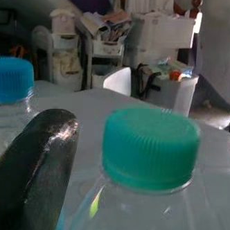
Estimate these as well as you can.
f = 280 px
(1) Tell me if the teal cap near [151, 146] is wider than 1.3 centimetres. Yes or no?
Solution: Yes
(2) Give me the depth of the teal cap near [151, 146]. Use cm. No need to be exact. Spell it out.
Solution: Eight centimetres
